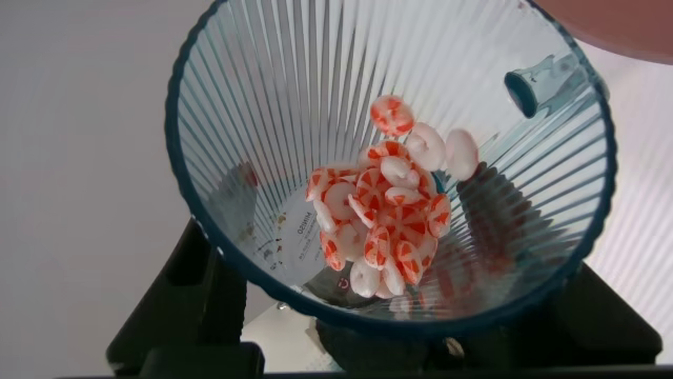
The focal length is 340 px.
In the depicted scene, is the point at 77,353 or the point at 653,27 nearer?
the point at 653,27

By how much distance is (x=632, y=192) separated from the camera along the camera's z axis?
191 millimetres

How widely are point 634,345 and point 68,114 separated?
48.7cm

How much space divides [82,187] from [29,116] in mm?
94

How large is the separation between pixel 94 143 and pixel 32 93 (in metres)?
0.078

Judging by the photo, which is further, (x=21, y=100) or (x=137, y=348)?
(x=21, y=100)

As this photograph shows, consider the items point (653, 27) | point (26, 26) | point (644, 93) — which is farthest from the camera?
point (26, 26)

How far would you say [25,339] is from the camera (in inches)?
15.38

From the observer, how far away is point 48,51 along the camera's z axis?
0.362m

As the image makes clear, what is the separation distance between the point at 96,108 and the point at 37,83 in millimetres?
63

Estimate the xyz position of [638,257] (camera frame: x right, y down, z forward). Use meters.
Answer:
(0.191, 0.043, 0.208)

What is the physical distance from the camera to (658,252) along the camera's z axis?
19.7 cm

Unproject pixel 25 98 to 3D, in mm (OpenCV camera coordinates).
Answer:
(-336, -99, 372)

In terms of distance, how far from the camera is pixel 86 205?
15.92 inches

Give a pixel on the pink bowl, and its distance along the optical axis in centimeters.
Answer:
[631,21], 11.2 centimeters

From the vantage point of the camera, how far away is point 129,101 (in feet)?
1.254

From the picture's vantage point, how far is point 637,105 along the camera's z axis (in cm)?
16.6

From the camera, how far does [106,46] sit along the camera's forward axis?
367 mm

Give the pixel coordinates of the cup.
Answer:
[263, 137]
